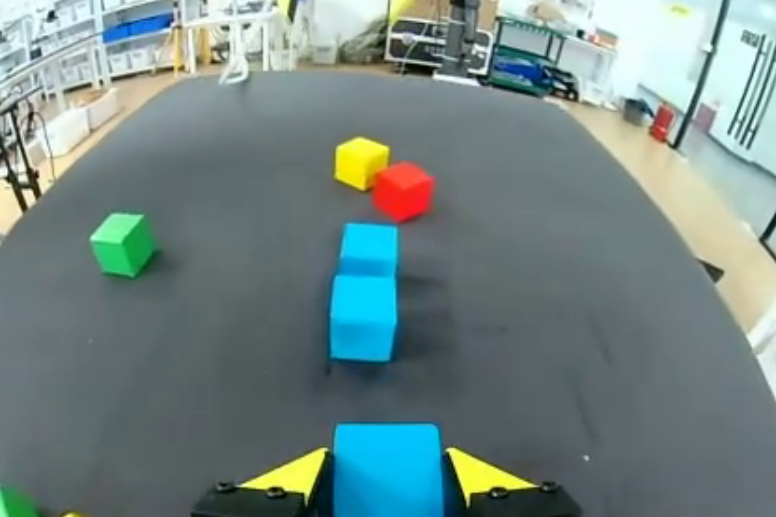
Am I right that the red cube near (403, 189) is wider than 5.7 centimeters? Format: JSON

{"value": false}

Which is farther out, the yellow cube near (362, 157) or the blue cube near (387, 465)? Format: JSON

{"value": "yellow cube"}

quick check: the red cube near (403, 189) or the green cube near (122, 241) closer to cam? Format: JSON

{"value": "green cube"}

